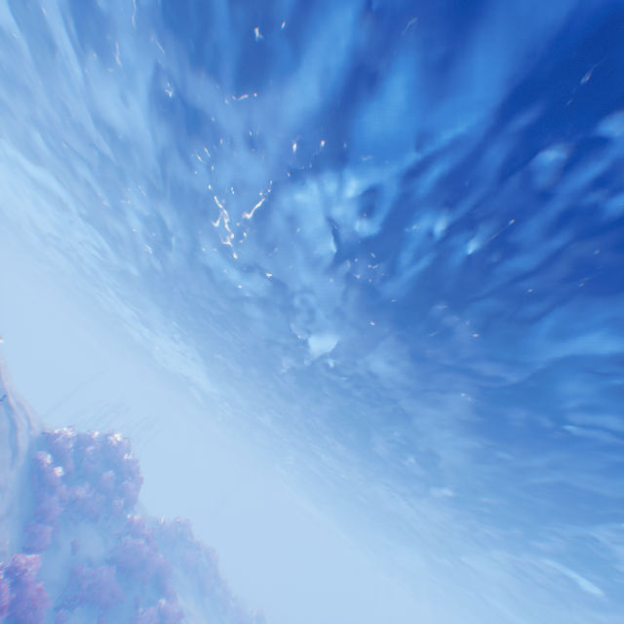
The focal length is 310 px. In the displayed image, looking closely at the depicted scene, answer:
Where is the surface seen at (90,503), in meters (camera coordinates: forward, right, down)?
(12.52, -8.90, 7.69)

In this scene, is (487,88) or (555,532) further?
(555,532)

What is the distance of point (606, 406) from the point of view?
9.05 m

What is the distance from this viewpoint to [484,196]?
7234mm

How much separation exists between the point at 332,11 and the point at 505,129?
4.33 metres

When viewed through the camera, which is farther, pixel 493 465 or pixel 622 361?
pixel 493 465

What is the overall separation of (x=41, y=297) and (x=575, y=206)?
79.7 metres

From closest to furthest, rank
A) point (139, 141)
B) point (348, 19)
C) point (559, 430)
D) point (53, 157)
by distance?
point (348, 19)
point (559, 430)
point (139, 141)
point (53, 157)

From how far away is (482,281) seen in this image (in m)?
8.63

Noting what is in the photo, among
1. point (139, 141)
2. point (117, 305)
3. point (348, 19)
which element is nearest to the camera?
point (348, 19)

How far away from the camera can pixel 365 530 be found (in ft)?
126

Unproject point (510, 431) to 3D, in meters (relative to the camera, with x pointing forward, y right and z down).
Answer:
(12.04, 7.66, 4.61)

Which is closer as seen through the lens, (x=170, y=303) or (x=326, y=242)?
(x=326, y=242)

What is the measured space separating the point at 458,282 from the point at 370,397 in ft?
29.6

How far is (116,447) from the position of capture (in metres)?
15.7

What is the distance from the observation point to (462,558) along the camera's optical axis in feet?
82.2

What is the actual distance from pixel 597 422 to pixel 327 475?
26112 mm

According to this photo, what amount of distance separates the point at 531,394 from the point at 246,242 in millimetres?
11951

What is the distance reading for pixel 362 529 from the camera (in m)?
39.1

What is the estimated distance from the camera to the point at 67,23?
1074cm

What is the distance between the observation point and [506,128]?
6.22 meters

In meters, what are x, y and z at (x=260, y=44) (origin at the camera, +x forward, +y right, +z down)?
(7.73, -1.27, -6.63)

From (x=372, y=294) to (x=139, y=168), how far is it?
11861 mm
